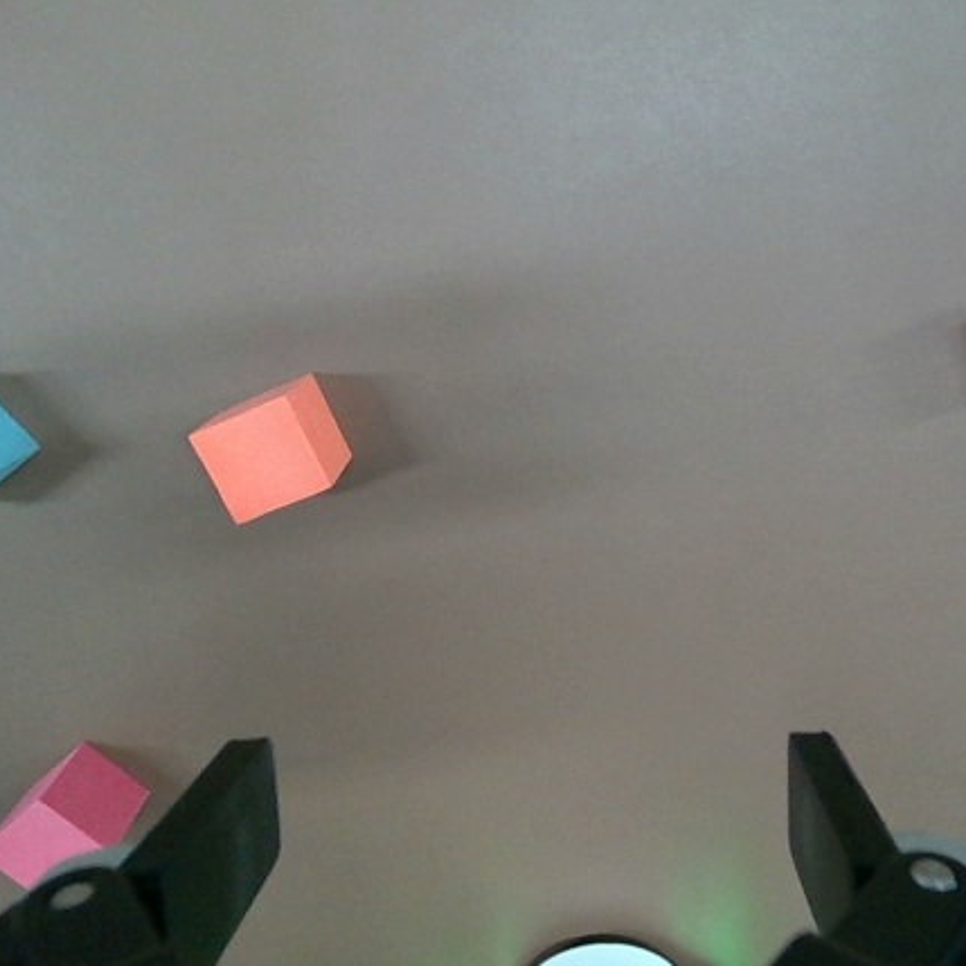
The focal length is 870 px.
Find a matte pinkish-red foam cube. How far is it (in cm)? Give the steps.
Pixel: (84, 807)
Endpoints: (30, 792), (94, 849)
Apparent span = sqrt((94 - 30)^2 + (849 - 792)^2) = 86 px
Physical span: about 5.4 cm
Depth = focal length * physical span / apparent span = 870 * 5.4 / 86 = 54.6 cm
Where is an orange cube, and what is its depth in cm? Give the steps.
Pixel: (275, 449)
Endpoints: (212, 480), (336, 422)
Apparent span = sqrt((336 - 212)^2 + (480 - 422)^2) = 137 px
Physical span: about 7.8 cm
Depth = focal length * physical span / apparent span = 870 * 7.8 / 137 = 49.5 cm
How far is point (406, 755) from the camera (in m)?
0.619
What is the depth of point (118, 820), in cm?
57.5
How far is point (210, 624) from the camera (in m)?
0.584
